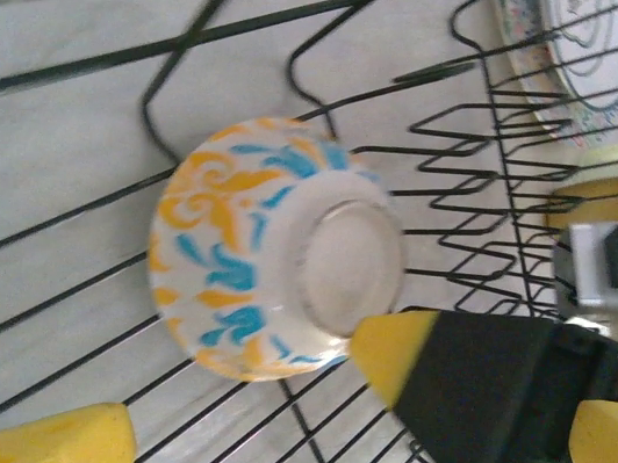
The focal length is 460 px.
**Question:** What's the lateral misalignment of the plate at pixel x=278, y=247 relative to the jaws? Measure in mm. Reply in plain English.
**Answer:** The TCP must translate sideways to align with the plate at pixel x=278, y=247, by 25 millimetres left.

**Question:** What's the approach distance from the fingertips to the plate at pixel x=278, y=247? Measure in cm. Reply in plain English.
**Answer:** The along-axis distance from the fingertips to the plate at pixel x=278, y=247 works out to 7.6 centimetres.

